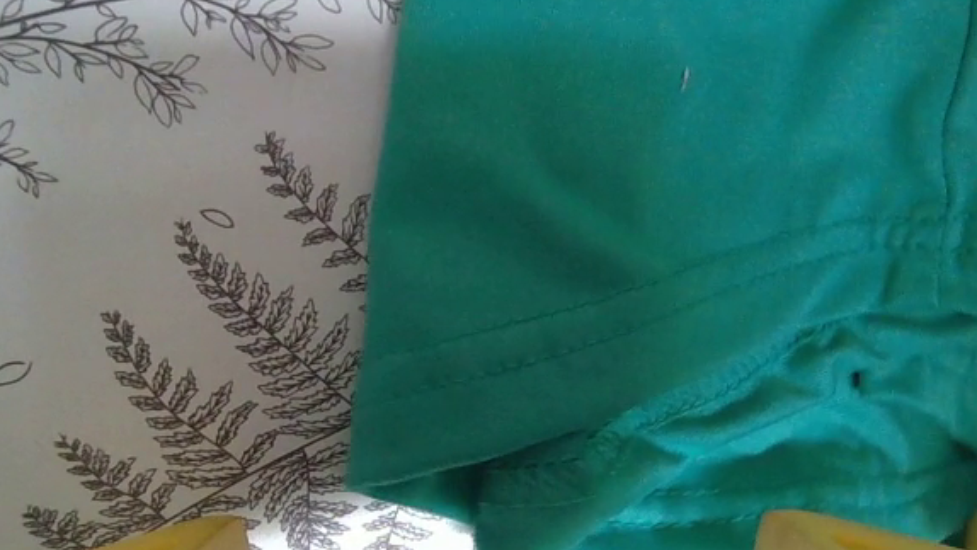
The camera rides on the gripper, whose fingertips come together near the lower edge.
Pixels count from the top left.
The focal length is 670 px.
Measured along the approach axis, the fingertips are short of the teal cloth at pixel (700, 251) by 6.3cm.
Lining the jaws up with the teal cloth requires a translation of 4.2cm to the right and 2.0cm up.
